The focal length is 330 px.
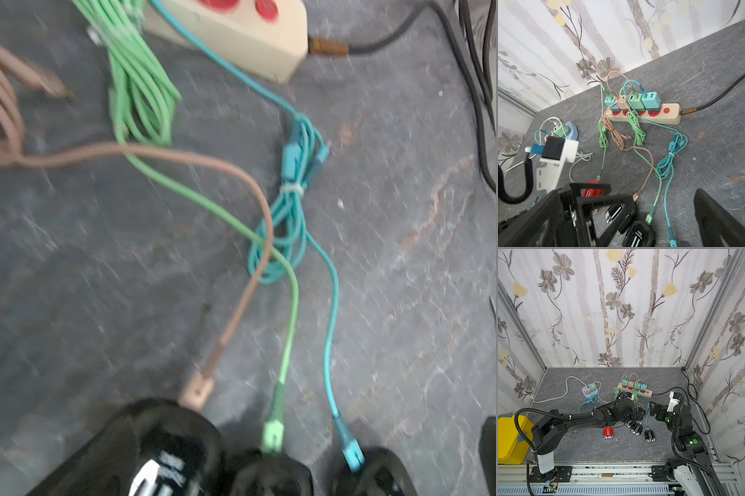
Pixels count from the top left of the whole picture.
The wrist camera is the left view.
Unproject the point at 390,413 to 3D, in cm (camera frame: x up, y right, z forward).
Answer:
(-11.2, 10.3, 22.6)

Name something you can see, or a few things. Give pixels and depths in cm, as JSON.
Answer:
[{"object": "green plug", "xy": [274, 430], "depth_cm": 17.4}, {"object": "tan plug", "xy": [199, 391], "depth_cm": 16.3}]

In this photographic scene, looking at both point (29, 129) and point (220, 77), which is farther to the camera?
point (220, 77)

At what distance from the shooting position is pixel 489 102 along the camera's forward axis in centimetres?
35.9

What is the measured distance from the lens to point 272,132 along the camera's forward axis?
23.0 cm

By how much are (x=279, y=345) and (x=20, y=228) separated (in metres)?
0.138

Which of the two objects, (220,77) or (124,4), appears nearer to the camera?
(124,4)

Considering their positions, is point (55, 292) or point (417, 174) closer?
point (55, 292)

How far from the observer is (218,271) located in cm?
19.6

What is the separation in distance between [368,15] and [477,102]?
0.542ft

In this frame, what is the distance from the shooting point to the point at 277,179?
22.4 cm

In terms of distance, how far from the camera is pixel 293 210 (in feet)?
0.685

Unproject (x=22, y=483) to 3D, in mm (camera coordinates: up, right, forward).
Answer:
(-87, -86, 151)

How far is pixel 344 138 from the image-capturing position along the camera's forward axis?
0.256m

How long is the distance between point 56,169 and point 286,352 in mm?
147

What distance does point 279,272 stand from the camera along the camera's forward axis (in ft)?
0.680

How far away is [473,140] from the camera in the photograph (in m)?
0.337

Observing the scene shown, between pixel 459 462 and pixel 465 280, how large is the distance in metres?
0.146
